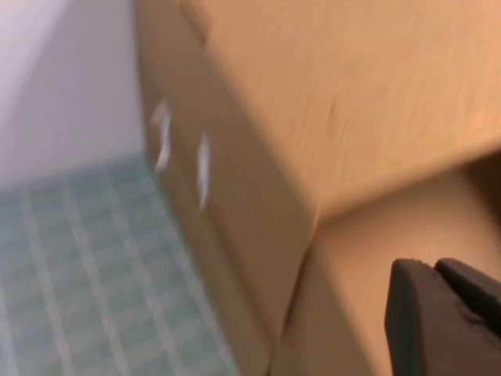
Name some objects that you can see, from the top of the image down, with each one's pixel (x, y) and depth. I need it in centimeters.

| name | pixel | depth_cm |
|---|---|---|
| brown cardboard box | [311, 113] | 29.2 |
| brown cardboard box | [247, 337] | 40.9 |

